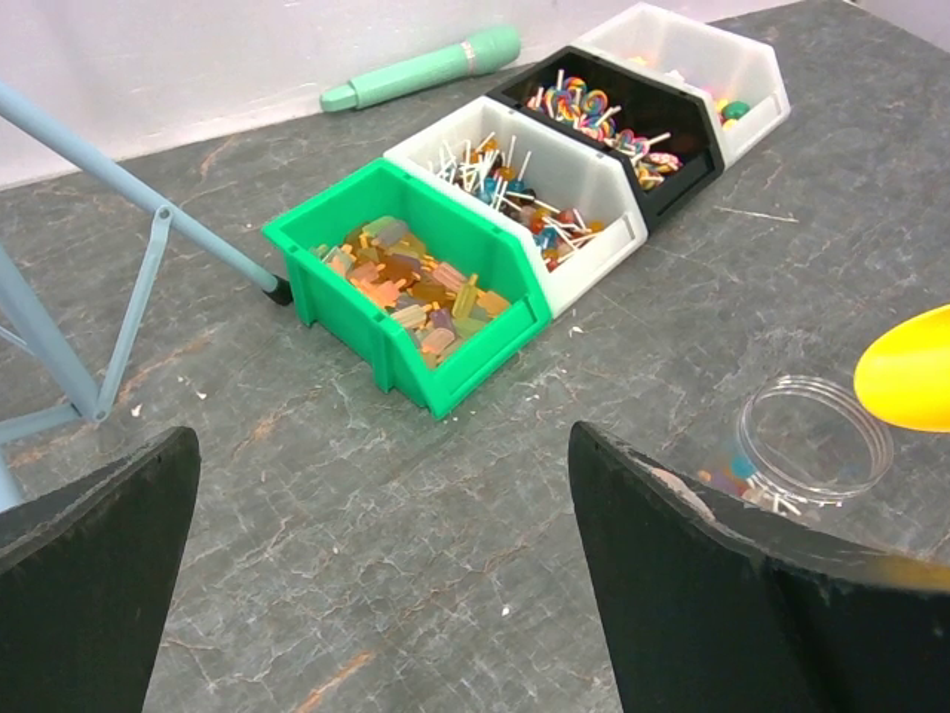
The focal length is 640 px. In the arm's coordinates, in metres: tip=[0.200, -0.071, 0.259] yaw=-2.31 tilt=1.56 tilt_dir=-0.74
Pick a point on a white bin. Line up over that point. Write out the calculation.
White bin: at (600, 226)
Spot straight below the gripper: (410, 685)
Error right in the image ≈ 0.165 m
Error up in the image ≈ 0.331 m
Image right, in the arm's axes = (cos(yaw), sin(yaw)) = (cos(-2.31), sin(-2.31)) = (-0.674, -0.739)
Image up, in the arm's axes = (-sin(yaw), cos(yaw)) = (0.739, -0.674)
Move = error right · image right + error up · image up = 0.165 · (-0.674, -0.739) + 0.331 · (0.739, -0.674) = (0.133, -0.345) m
New position = tip + move = (0.200, -0.071) + (0.133, -0.345) = (0.333, -0.416) m
Distance to move = √(0.133² + (-0.345)²) = 0.370 m
Lined up to begin with (within 0.02 m)? 0.370 ≥ 0.02, so no
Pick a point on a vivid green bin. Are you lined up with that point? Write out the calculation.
Vivid green bin: at (403, 354)
Spot straight below the gripper: (410, 685)
Error right in the image ≈ 0.002 m
Error up in the image ≈ 0.174 m
Image right, in the arm's axes = (cos(yaw), sin(yaw)) = (cos(-2.31), sin(-2.31)) = (-0.674, -0.739)
Image up, in the arm's axes = (-sin(yaw), cos(yaw)) = (0.739, -0.674)
Move = error right · image right + error up · image up = 0.002 · (-0.674, -0.739) + 0.174 · (0.739, -0.674) = (0.127, -0.119) m
New position = tip + move = (0.200, -0.071) + (0.127, -0.119) = (0.327, -0.190) m
Distance to move = √(0.127² + (-0.119)²) = 0.174 m
Lined up (within 0.02 m)? 0.174 ≥ 0.02, so no
